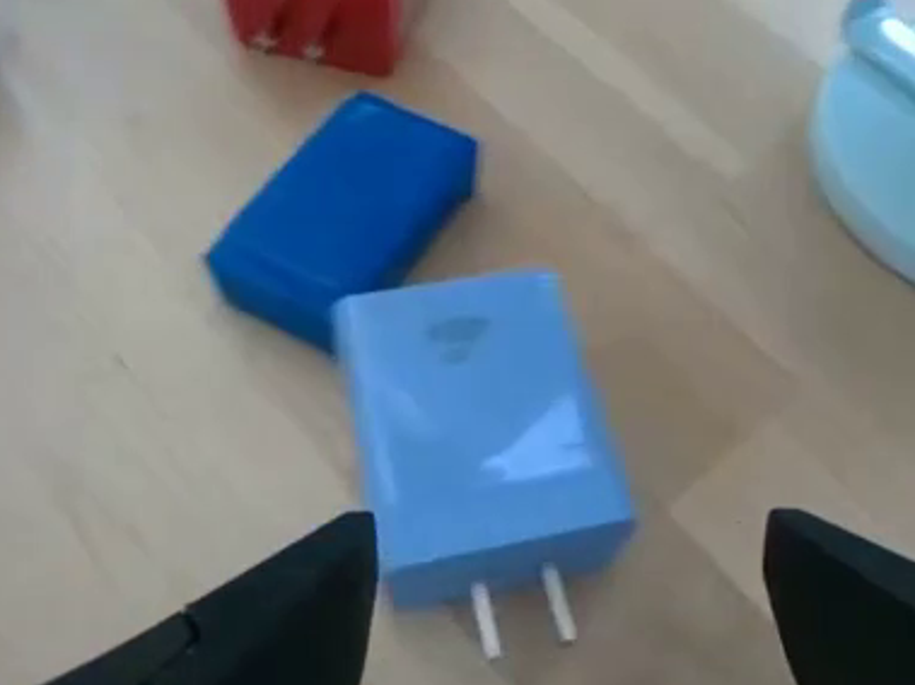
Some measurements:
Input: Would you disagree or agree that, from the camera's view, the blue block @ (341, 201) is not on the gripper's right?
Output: agree
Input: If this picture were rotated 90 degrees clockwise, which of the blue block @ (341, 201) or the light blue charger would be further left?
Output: the light blue charger
